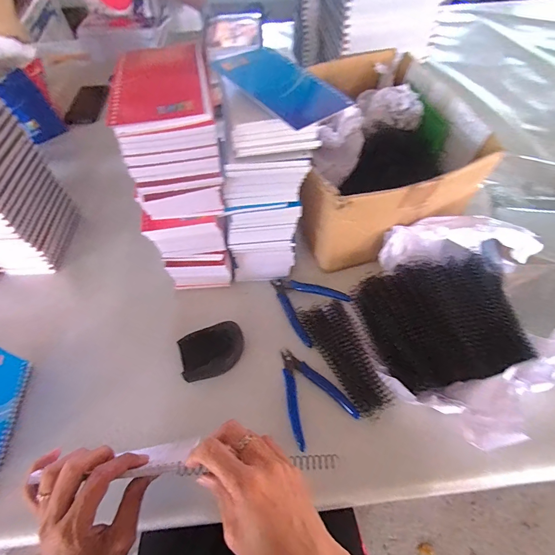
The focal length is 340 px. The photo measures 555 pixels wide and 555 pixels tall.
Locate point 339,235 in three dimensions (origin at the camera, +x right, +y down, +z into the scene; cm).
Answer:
(8.3, -5.5, 44.9)

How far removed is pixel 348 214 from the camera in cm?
41.0

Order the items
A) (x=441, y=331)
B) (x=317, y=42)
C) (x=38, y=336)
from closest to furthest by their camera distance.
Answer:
(x=441, y=331) → (x=38, y=336) → (x=317, y=42)

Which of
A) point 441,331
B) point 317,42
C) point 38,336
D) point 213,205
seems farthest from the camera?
point 317,42

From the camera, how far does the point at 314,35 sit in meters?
0.684

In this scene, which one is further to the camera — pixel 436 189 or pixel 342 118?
pixel 342 118

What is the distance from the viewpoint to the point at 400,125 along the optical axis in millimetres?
534

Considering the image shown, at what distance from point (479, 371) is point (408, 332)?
0.088m

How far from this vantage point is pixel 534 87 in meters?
0.736

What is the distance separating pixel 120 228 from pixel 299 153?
0.355 metres

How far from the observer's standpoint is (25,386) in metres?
0.430

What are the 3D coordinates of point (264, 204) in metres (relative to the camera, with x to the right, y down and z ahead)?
(-0.015, -0.085, 0.395)

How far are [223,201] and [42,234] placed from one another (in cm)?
31.6

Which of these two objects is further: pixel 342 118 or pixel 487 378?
pixel 342 118

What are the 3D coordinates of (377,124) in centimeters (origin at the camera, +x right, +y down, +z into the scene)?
(15.7, -24.0, 53.3)

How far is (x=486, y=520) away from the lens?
95.9 cm

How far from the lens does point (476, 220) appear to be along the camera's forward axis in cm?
44.3

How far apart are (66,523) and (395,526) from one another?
40.75 inches

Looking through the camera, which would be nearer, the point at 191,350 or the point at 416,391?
the point at 416,391

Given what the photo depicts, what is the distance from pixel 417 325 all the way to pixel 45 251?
536mm

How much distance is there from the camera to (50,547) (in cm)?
26.4

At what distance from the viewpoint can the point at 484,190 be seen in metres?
0.579

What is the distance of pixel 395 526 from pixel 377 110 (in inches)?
43.36
